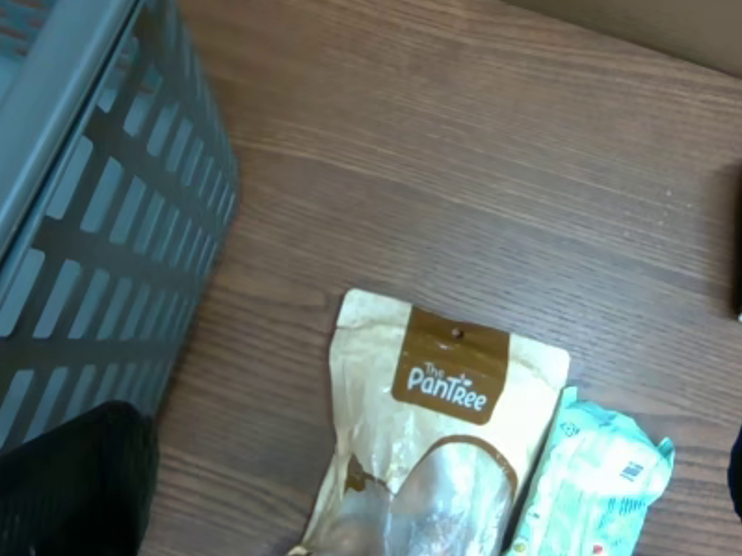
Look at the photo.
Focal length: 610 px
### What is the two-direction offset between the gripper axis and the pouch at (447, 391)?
Right by 0.5 centimeters and down by 18.0 centimeters

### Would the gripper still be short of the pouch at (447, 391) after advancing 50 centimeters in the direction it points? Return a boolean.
False

